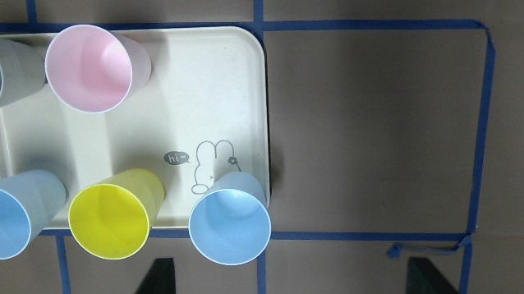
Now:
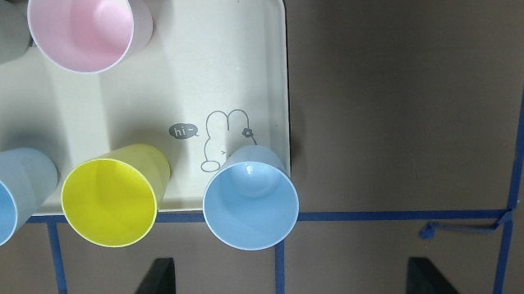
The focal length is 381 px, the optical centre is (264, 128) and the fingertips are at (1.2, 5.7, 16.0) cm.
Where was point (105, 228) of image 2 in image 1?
[105, 243]
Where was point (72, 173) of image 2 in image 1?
[79, 195]
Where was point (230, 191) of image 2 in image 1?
[215, 212]
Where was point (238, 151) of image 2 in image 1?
[224, 177]
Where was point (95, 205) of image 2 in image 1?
[97, 222]
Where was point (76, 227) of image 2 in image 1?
[80, 240]
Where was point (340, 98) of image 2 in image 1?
[314, 132]
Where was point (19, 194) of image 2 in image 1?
[32, 210]
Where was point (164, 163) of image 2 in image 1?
[158, 187]
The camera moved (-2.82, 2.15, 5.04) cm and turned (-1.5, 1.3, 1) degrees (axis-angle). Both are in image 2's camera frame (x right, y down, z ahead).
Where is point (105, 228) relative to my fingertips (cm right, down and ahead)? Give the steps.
Same point in image 1: (105, 243)
Lens distortion: small
With the camera's turn undone = (105, 243) rotated by (1.5, -1.3, -1) degrees = (98, 236)
Parallax in y = 236 - 228 = 8 px, too small to triangulate
Depth by eye ≈ 32.5 cm
Right of the camera = (x - centre x) × depth / focal length = (105 - 264) × 32.5 / 381 = -13.6 cm
Down from the camera = (y - centre y) × depth / focal length = (228 - 128) × 32.5 / 381 = 8.5 cm
From the fingertips = (right, down, depth) - fingertips = (-13.6, 8.5, 32.5) - (1.2, 5.7, 16.0) = (-14.8, 2.8, 16.5) cm
Between the fingers? no
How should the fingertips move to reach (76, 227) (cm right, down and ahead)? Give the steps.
Same point in image 1: (80, 240)
Lens distortion: small
With the camera's turn undone = (80, 240) rotated by (1.5, -1.3, -1) degrees = (73, 234)
Parallax in y = 234 - 227 = 7 px, too small to triangulate
Depth by eye ≈ 30.8 cm
Right of the camera = (x - centre x) × depth / focal length = (76 - 264) × 30.8 / 381 = -15.2 cm
Down from the camera = (y - centre y) × depth / focal length = (227 - 128) × 30.8 / 381 = 8.0 cm
From the fingertips = (right, down, depth) - fingertips = (-15.2, 8.0, 30.8) - (1.2, 5.7, 16.0) = (-16.4, 2.3, 14.8) cm
Between the fingers? no
